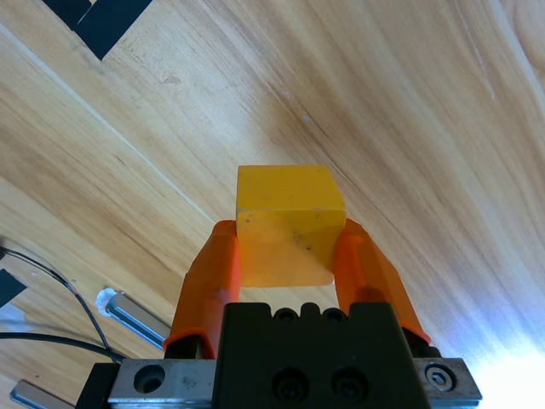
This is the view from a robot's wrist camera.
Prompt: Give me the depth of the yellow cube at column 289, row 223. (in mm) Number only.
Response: 128

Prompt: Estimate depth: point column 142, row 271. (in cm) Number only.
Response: 27.8

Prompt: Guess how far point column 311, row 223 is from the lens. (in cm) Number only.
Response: 12.9

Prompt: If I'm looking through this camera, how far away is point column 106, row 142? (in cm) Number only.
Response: 22.2

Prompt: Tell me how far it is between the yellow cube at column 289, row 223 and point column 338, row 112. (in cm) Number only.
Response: 10.9

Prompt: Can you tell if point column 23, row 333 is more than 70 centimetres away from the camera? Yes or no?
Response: No.

